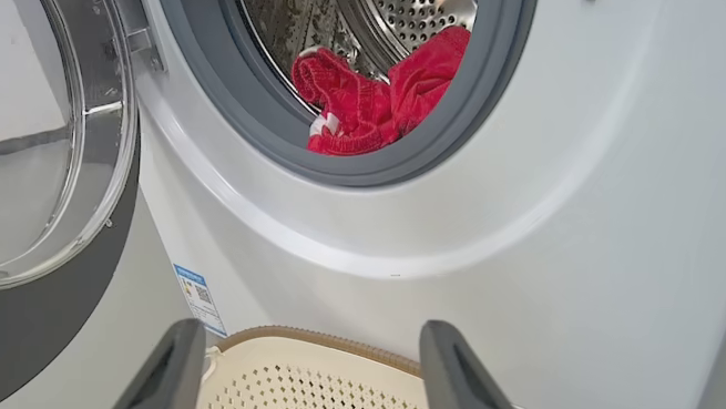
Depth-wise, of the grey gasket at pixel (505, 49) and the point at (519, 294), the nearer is the grey gasket at pixel (505, 49).
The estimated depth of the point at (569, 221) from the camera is 33.7 centimeters.
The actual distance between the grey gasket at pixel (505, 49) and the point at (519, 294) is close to 16.1 centimeters.
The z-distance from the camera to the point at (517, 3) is 31.1 centimeters.
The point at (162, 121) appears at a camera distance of 54.0 centimeters.
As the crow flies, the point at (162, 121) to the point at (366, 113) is 21.3 centimeters.
